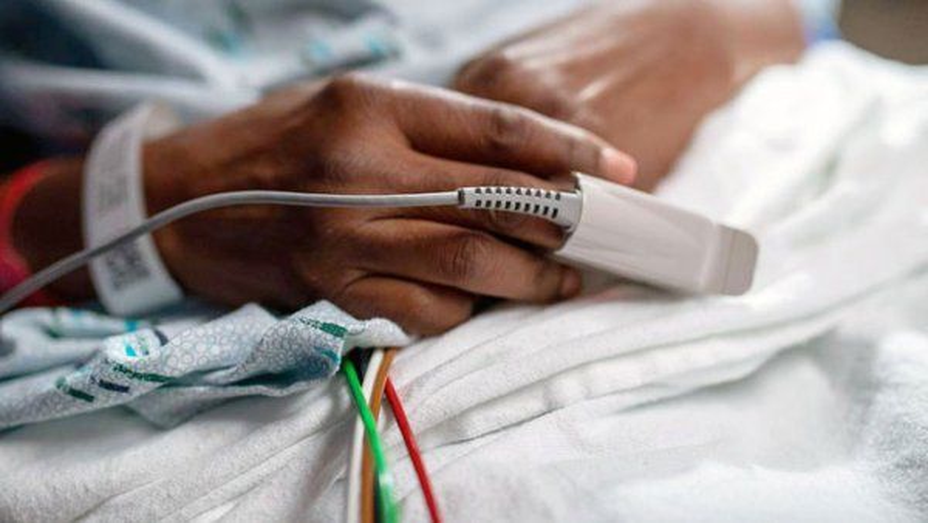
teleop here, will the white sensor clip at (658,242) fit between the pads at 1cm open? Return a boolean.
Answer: False
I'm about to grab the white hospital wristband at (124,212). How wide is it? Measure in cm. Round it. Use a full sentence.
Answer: The white hospital wristband at (124,212) measures 2cm across.
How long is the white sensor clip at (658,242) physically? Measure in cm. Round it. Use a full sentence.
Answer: The overall length of the white sensor clip at (658,242) works out to 5cm.
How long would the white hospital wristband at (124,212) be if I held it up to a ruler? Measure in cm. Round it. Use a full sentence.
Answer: Taking its longest dimension, the white hospital wristband at (124,212) measures about 7cm.
